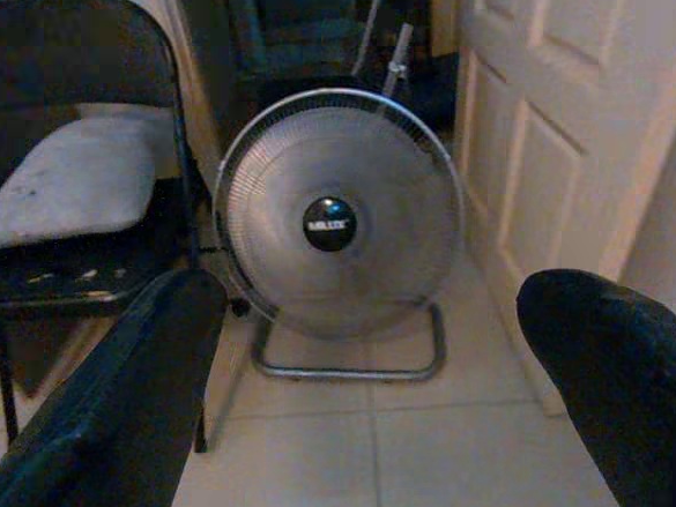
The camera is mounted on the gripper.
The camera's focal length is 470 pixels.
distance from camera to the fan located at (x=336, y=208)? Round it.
I'd say 76 cm.
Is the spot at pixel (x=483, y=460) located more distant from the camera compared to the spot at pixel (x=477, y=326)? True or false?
false
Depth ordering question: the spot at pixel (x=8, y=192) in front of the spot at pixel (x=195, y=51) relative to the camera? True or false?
true
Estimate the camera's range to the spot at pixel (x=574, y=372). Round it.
It's about 9 cm away.
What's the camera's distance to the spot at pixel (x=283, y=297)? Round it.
It's about 83 cm away.
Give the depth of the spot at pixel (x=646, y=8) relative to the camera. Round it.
About 48 cm from the camera.
